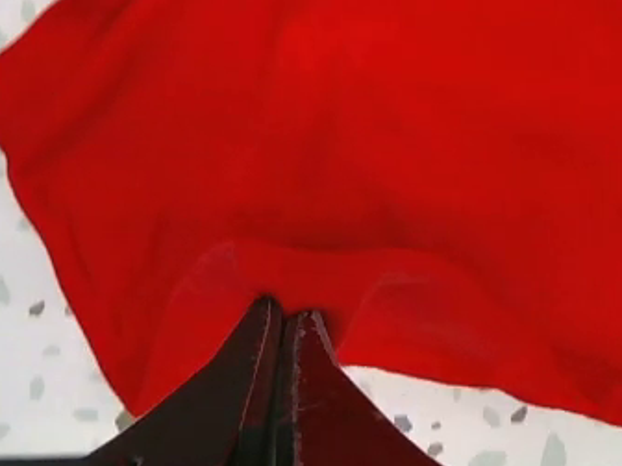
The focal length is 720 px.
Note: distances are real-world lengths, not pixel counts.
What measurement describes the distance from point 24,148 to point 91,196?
3.5cm

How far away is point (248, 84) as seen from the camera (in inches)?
12.38

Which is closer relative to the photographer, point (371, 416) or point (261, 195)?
point (371, 416)

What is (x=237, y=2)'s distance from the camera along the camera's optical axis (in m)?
0.305

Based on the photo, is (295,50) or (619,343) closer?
(295,50)

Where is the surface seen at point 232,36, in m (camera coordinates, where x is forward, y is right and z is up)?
(0.309, -0.034, 0.085)

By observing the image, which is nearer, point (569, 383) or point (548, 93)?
point (548, 93)

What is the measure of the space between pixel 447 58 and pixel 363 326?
0.124 m

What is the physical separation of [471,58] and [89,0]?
164 millimetres

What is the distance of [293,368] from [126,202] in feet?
0.762

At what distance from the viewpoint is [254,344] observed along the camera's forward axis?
0.379ft

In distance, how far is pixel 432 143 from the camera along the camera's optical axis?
0.320 meters

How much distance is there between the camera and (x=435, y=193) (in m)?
0.324

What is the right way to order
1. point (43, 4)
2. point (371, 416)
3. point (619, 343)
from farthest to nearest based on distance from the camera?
point (619, 343) → point (43, 4) → point (371, 416)

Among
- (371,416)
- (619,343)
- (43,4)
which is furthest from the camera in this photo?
(619,343)

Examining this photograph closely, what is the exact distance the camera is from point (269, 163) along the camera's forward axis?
0.322m

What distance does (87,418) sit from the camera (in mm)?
349

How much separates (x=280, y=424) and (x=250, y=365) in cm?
2.0

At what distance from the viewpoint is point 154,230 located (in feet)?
1.066

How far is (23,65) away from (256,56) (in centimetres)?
9.9

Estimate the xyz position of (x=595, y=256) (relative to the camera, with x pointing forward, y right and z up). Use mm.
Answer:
(330, 131, -11)

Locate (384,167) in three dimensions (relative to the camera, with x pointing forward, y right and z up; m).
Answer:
(0.323, 0.033, 0.030)

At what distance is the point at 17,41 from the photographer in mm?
303
